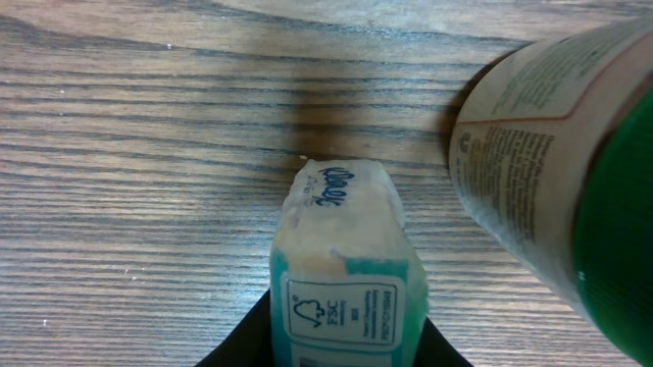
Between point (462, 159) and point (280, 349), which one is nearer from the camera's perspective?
point (280, 349)

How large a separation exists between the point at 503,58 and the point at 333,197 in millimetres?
76

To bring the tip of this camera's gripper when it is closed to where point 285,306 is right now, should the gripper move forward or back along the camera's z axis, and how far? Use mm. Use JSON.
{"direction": "back", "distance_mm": 32}

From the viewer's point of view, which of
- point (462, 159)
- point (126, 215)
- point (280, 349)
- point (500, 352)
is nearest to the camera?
point (280, 349)

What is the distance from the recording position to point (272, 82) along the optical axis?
107mm

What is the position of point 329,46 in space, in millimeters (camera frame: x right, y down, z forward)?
(0, -43, 104)

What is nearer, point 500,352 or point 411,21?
point 411,21

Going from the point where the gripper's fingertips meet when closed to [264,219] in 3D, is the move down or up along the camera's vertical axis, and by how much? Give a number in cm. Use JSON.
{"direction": "up", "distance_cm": 2.1}

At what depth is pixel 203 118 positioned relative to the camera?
11.0 centimetres

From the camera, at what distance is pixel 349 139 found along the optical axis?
11.2 cm

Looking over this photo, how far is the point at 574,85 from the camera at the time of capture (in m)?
0.061

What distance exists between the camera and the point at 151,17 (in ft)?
0.330

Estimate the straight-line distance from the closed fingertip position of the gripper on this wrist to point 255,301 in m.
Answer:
0.046

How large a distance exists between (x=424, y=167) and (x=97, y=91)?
0.112 m

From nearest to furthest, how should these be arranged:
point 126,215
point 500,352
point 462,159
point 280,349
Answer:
point 280,349
point 462,159
point 126,215
point 500,352

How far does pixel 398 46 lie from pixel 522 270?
0.319 ft

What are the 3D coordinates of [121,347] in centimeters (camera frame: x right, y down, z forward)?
(-8.5, 6.8, 13.6)

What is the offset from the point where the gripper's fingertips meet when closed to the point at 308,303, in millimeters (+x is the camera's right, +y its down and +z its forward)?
(-3, -12, -34)

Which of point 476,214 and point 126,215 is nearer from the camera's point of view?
point 476,214

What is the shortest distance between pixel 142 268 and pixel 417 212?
0.106m

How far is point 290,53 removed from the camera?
0.342 feet

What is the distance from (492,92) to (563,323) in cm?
10.8

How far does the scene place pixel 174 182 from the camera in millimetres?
116

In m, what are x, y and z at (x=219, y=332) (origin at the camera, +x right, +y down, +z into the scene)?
(-0.044, 0.061, 0.135)

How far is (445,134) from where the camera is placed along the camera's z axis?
0.369ft

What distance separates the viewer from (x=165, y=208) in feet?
0.390

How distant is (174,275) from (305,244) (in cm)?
8.7
